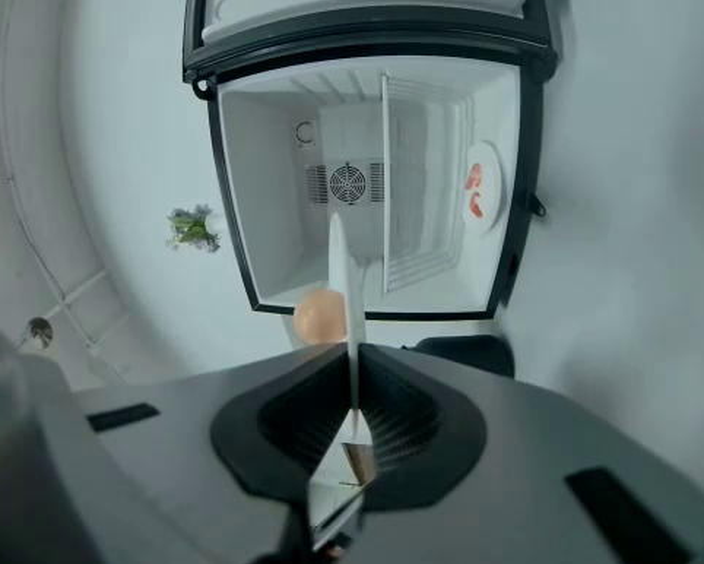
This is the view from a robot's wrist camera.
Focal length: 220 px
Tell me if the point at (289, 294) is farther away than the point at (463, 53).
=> Yep
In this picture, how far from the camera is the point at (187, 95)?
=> Roughly 545 millimeters.
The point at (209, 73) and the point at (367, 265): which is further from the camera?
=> The point at (367, 265) is farther.
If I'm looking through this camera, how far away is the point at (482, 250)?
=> It's roughly 343 millimeters from the lens.
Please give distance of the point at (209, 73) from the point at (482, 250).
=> I get 496 millimeters.
